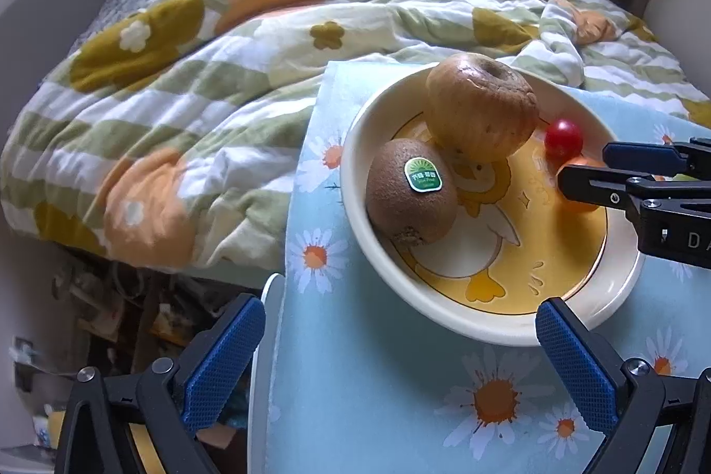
From the camera's view, does putting your hand on the right side of the brown kiwi and pushing move the brown kiwi toward the cherry tomato at (562, 136)? -> No.
To set a cup at the far right of the pair in the image, next to which object should it go, the brown kiwi or the cherry tomato at (562, 136)? -> The cherry tomato.
